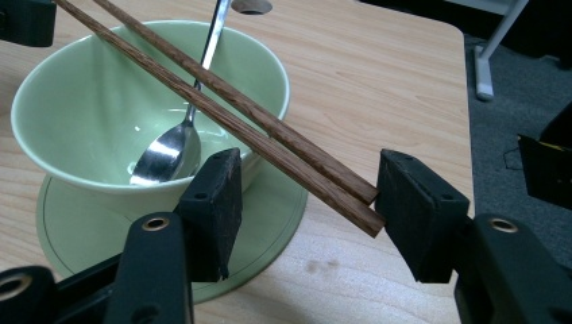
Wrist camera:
Please tell me the depth of the plate at (81,216) as seen from the camera.
A) 89 mm
B) 162 mm
C) 49 mm
B) 162 mm
distance from camera to the spot at (470,114)?
A) 1263 mm
B) 2675 mm
A) 1263 mm
From this vantage point, how far off is the spot at (494,162)?
A) 607 mm
B) 1097 mm
B) 1097 mm
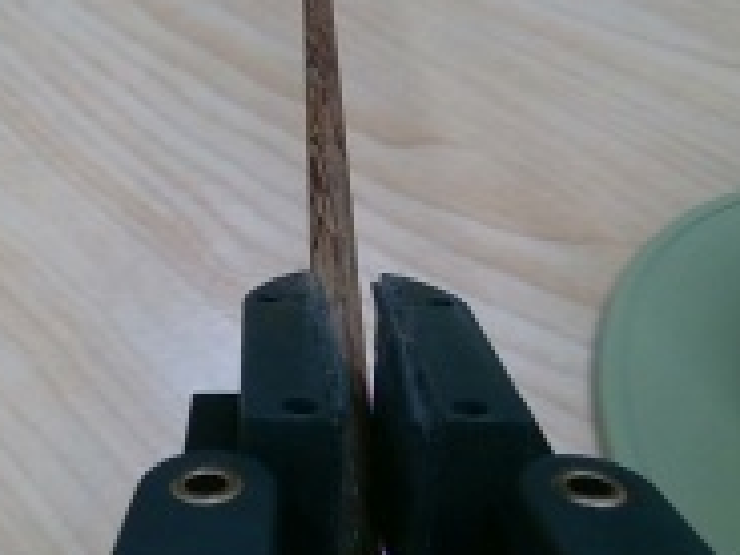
Please tell me the depth of the spot at (532,243) as seen from the camera.
A) 220 mm
B) 665 mm
C) 460 mm
D) 318 mm
A) 220 mm
distance from camera to the green saucer at (717,339)?
A) 199 mm
B) 313 mm
A) 199 mm
From this vantage point, how far off is the spot at (335,319)?
A) 102 mm
B) 179 mm
C) 314 mm
A) 102 mm
